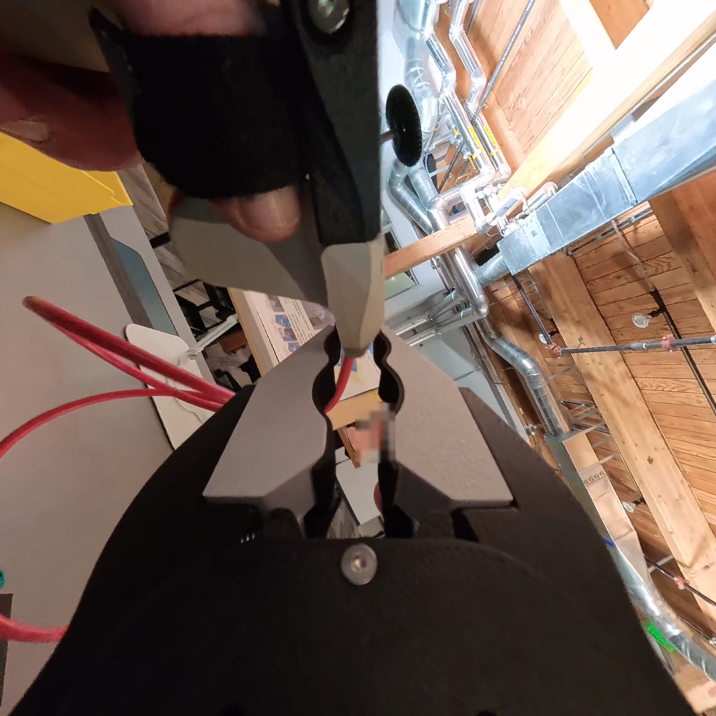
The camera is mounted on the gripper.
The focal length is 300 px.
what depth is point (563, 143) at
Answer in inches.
77.4
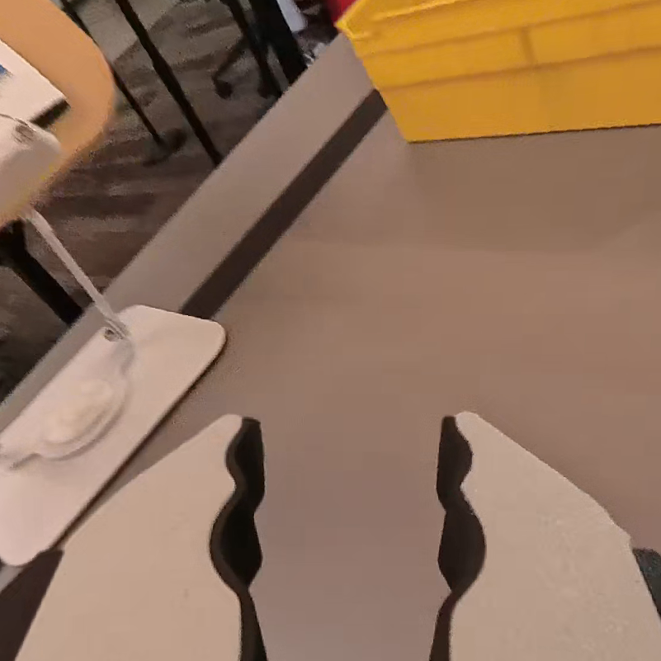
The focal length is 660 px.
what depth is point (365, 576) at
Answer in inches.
11.8
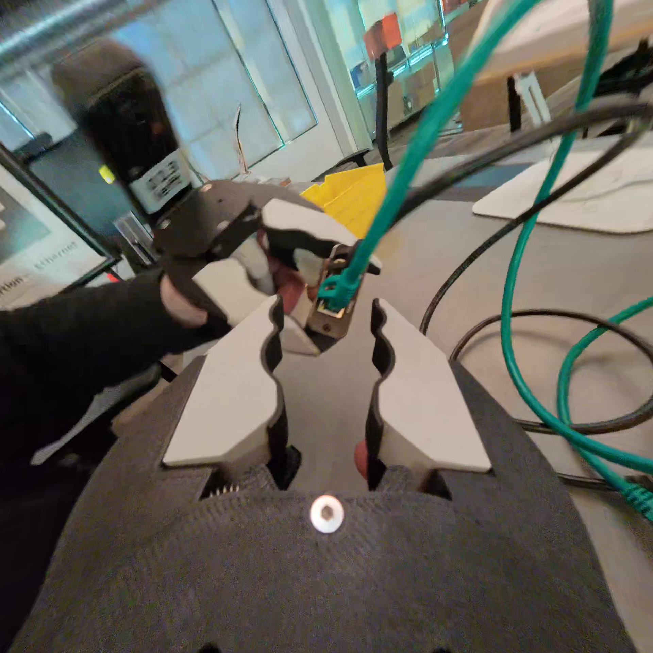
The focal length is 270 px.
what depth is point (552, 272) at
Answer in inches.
10.9
